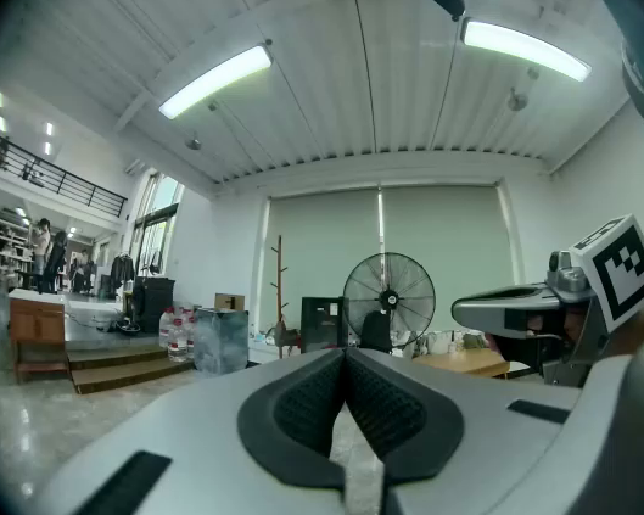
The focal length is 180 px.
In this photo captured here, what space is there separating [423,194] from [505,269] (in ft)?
4.984

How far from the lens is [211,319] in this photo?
2019 millimetres

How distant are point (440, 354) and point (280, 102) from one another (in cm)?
312.6

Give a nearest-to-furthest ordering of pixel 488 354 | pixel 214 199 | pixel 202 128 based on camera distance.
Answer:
pixel 488 354, pixel 202 128, pixel 214 199

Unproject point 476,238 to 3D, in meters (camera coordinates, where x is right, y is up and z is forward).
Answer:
(1.991, 0.254, 1.906)

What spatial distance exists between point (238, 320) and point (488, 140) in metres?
4.025

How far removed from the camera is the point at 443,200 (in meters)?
2.132

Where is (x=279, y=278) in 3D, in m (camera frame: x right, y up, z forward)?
(-0.465, -0.224, 1.991)

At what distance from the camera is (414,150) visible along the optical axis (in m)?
2.089

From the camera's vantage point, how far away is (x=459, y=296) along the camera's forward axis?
1856 mm

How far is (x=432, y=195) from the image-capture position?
2.192 metres

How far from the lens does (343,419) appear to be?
4.166 ft

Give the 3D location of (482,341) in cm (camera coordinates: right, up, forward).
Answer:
(181.5, -98.4, 154.8)

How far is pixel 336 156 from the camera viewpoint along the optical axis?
2.374 metres

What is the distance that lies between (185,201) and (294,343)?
3.769 metres

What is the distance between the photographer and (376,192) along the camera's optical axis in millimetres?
2443

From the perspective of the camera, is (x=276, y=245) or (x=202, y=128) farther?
(x=276, y=245)

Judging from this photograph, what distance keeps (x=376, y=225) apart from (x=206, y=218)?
301.7cm

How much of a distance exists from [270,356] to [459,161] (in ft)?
11.957

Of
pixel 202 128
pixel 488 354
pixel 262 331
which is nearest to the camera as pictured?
pixel 488 354

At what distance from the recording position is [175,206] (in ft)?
13.388

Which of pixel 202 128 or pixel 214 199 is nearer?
pixel 202 128

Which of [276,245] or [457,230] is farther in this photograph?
[276,245]
